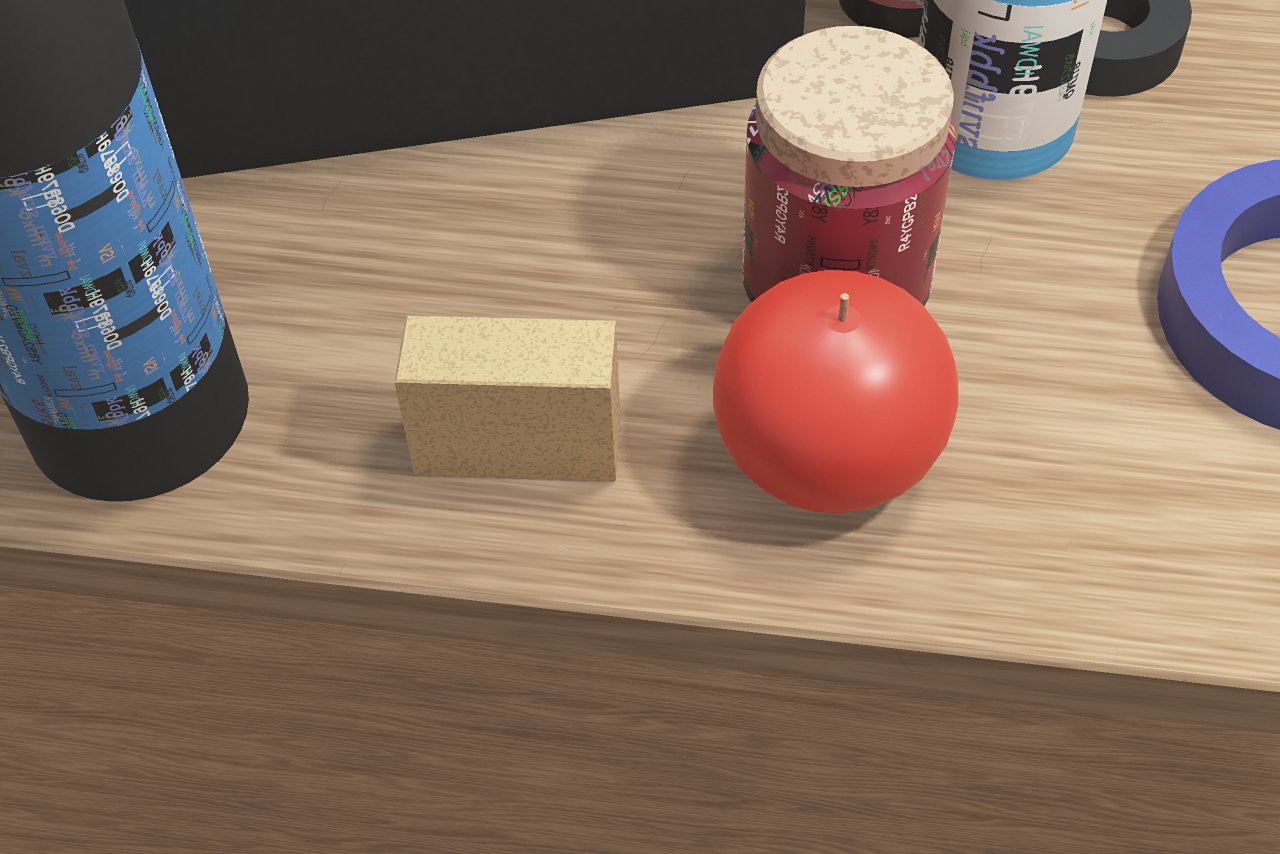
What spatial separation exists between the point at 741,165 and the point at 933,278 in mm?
89

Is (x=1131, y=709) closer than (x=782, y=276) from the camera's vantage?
Yes

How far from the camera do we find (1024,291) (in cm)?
63.6

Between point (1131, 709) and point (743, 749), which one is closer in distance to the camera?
point (1131, 709)

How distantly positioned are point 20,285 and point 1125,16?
0.446m

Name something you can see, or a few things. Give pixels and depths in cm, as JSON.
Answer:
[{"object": "box", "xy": [510, 397], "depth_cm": 55.6}]

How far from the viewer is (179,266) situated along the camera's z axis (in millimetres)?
536

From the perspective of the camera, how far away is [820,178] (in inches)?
21.94

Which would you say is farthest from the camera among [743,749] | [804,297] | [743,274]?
[743,749]

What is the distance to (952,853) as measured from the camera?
53.65 inches

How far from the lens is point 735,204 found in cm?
66.5

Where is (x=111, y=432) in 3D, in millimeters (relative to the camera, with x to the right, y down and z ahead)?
(-166, 2, 561)

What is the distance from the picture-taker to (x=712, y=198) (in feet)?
2.190

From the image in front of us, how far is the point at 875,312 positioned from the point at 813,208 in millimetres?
46

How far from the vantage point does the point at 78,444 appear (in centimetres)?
56.6

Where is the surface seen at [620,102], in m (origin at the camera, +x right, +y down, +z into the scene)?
(-0.008, -0.125, 0.689)

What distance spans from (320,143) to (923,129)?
9.63 inches

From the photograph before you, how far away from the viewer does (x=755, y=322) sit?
21.58 inches
